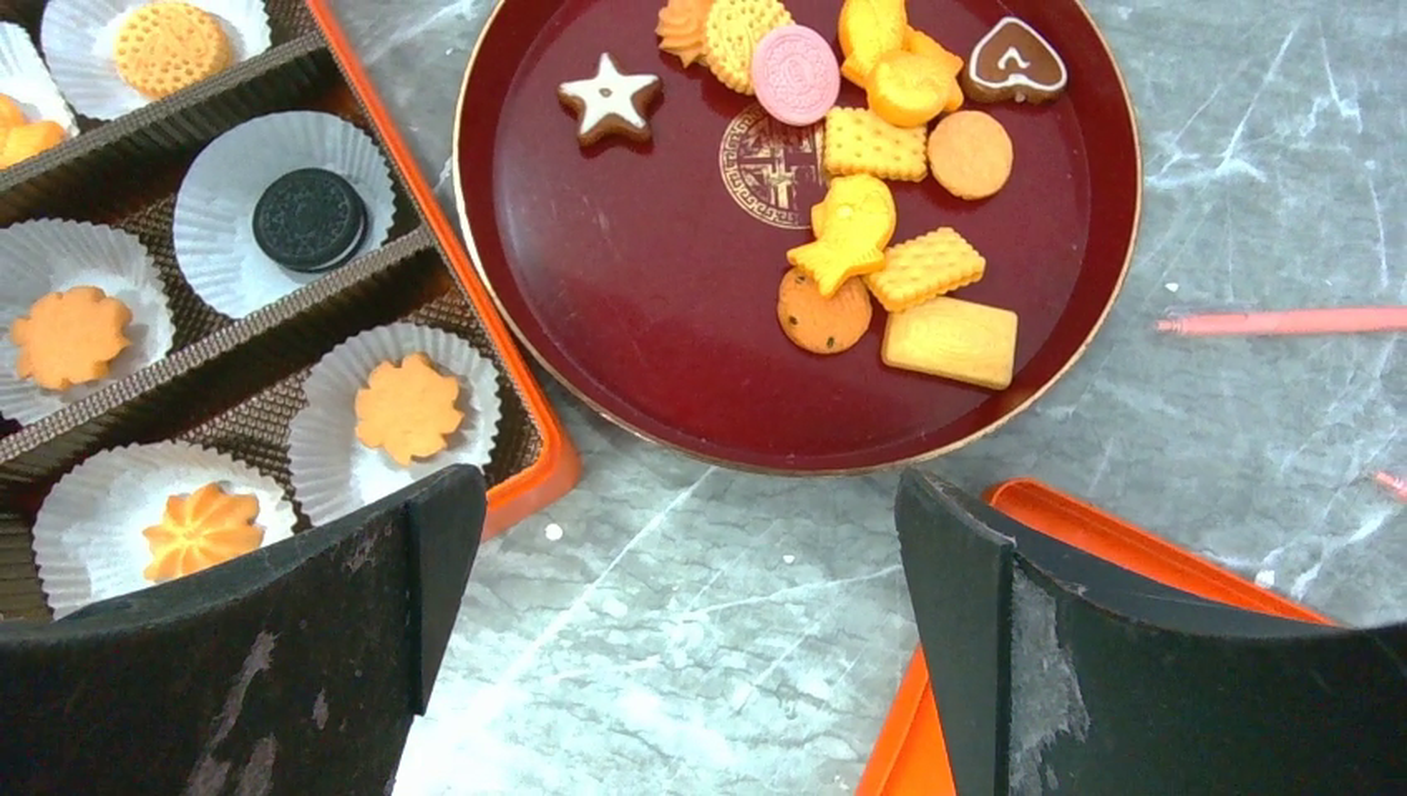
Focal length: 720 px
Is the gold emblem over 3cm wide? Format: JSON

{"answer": true}

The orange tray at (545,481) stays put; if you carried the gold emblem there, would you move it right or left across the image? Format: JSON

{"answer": "left"}

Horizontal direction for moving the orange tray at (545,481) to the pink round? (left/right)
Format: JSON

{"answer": "right"}

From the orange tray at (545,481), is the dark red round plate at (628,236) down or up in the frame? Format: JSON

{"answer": "up"}

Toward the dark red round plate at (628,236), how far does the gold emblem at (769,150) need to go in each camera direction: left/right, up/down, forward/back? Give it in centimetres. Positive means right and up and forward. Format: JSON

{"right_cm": -6.5, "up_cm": -4.3, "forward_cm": -1.0}

